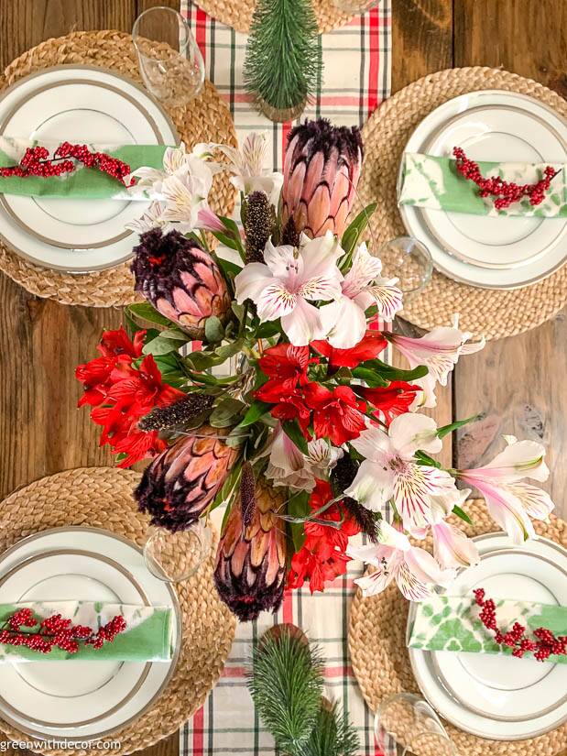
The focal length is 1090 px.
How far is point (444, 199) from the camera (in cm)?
128.9
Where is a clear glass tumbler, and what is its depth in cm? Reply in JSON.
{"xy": [168, 56], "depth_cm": 128.8}
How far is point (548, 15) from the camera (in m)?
1.38
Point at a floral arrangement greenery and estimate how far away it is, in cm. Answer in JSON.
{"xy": [289, 385], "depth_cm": 88.6}
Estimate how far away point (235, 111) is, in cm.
132.6
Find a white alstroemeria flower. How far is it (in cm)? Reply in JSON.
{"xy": [400, 469], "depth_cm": 87.9}
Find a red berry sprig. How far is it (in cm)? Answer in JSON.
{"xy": [501, 185], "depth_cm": 128.5}
